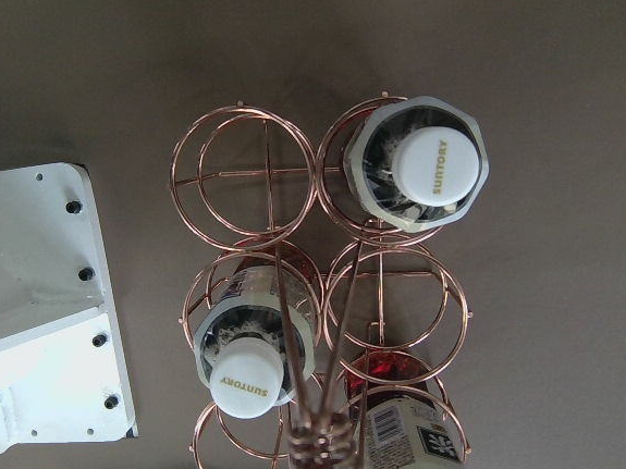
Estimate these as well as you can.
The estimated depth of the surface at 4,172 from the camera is 43.8 cm.
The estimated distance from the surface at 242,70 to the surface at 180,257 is 16.6 cm.
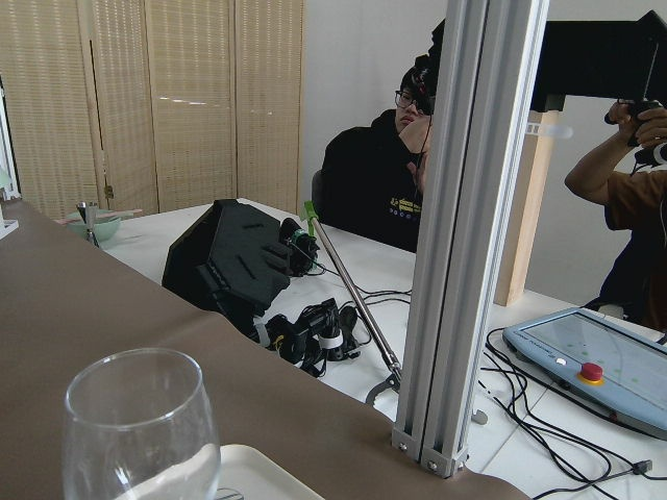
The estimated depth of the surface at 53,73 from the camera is 155.7 cm.
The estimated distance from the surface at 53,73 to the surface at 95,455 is 169.8 cm.
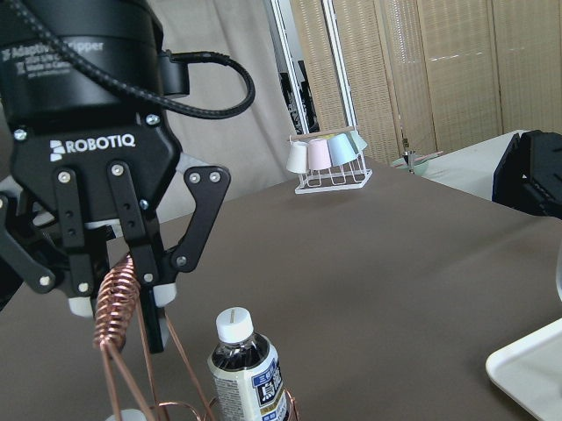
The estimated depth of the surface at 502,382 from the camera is 46.5 cm.
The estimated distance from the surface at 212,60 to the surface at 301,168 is 97.8 cm.
